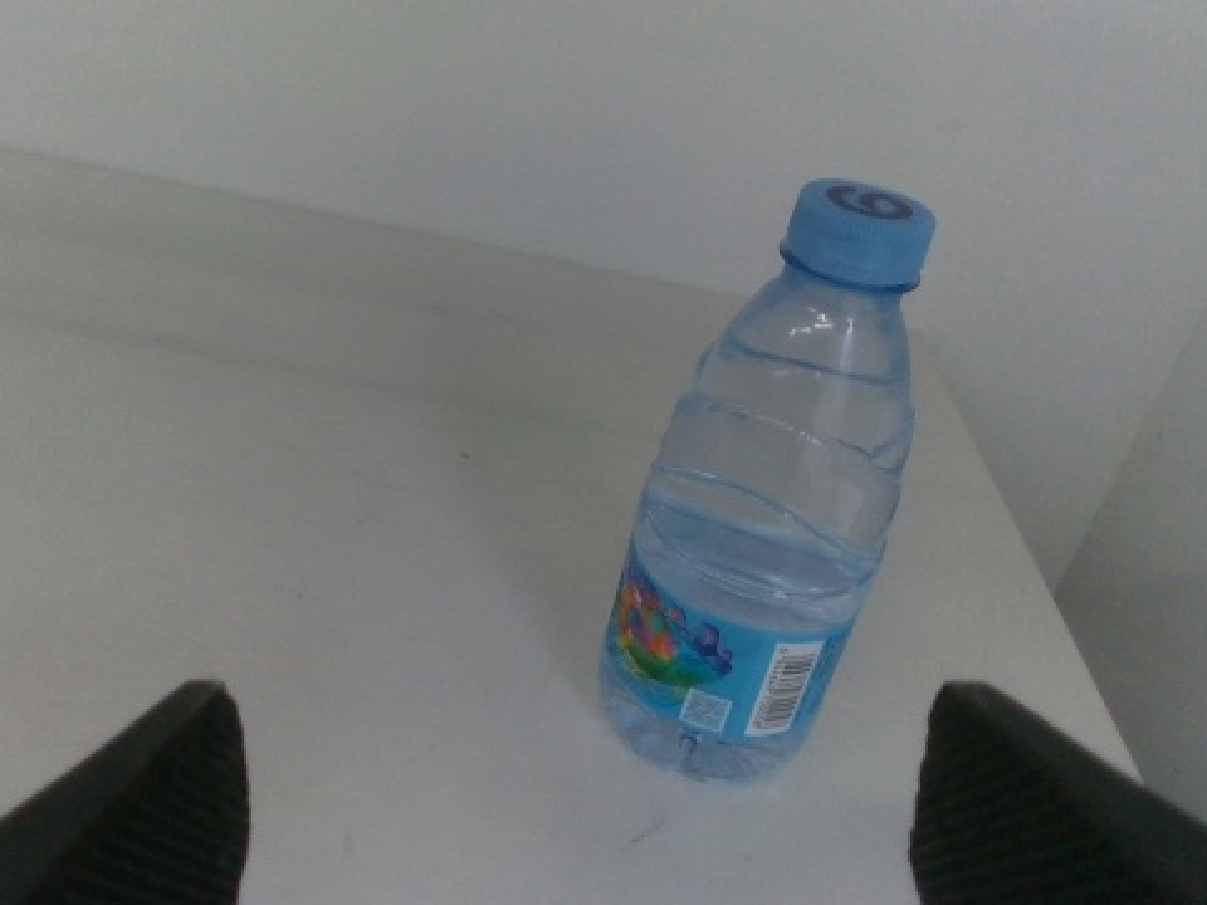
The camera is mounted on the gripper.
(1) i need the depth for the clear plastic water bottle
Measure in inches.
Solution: ~10.5 in
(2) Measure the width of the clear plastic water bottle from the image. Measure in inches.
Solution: ~2.3 in
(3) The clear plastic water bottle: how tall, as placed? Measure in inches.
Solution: ~6.7 in
